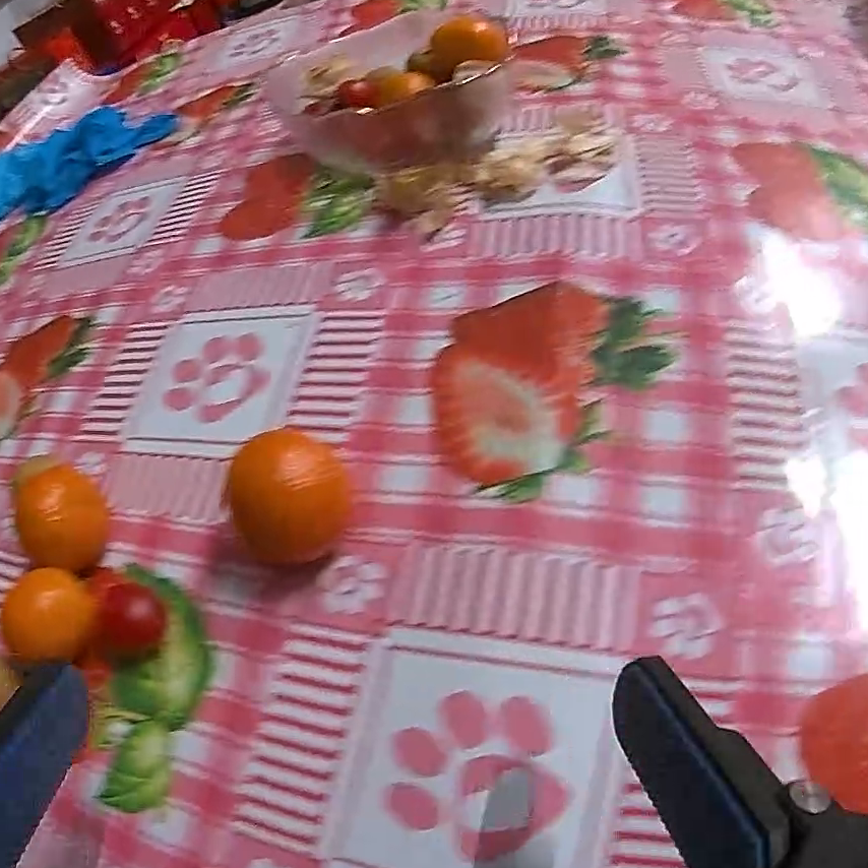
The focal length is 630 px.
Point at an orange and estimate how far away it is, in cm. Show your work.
Position in the image: (289, 495)
Edge pixels: (262, 434), (316, 559)
Size in the image = √((316 − 262)² + (559 − 434)²) = 136 px
Real size ≈ 3.8 cm
Depth = focal length × real size ÷ size in the image = 630 × 3.8 ÷ 136 = 17.6 cm
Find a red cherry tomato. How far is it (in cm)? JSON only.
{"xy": [130, 628], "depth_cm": 18.3}
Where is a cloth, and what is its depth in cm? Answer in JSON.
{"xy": [40, 174], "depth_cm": 40.4}
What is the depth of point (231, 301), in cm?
26.4
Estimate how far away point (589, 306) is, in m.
0.202
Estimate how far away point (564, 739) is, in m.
0.143
